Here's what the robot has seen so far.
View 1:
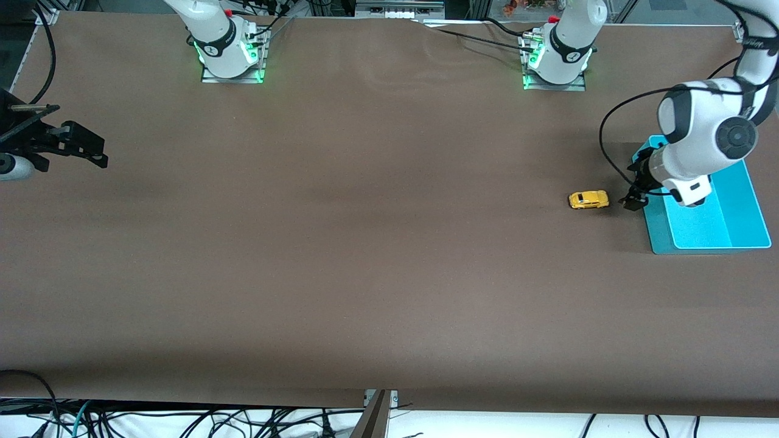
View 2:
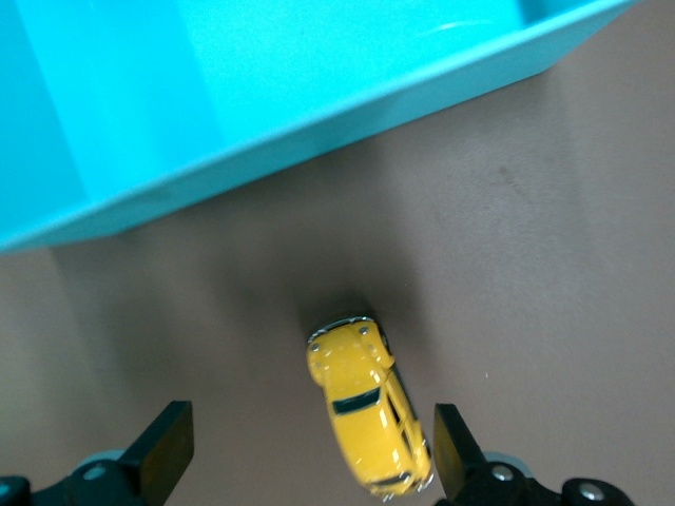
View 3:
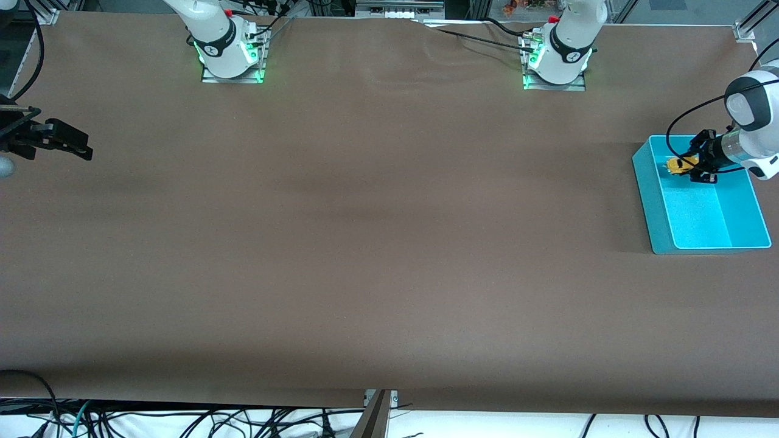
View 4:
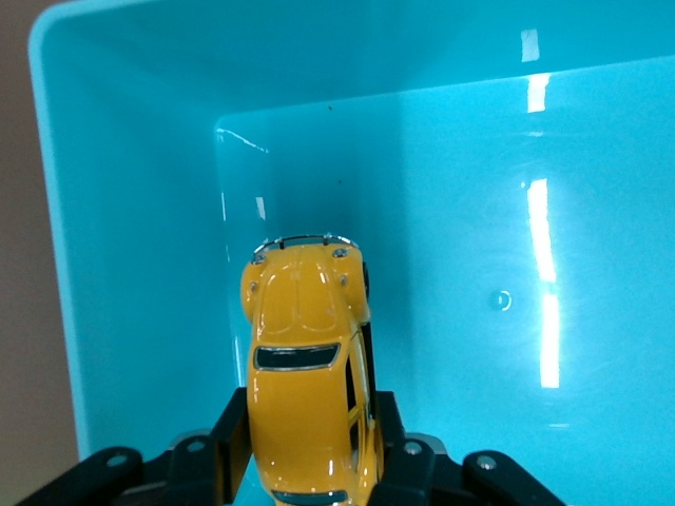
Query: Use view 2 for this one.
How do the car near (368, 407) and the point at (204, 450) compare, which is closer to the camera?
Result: I'd say the car near (368, 407).
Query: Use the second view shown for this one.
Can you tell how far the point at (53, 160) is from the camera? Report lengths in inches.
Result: Its depth is about 10.1 inches.
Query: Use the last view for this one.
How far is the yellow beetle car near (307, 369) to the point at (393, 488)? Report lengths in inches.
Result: It comes to 1.9 inches.
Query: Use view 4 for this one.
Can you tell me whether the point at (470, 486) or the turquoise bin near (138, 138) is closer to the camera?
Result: The point at (470, 486) is nearer the lens.
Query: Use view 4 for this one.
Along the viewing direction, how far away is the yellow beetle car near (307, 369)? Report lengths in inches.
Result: 5.1 inches from the camera.
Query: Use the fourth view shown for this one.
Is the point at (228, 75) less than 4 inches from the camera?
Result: no
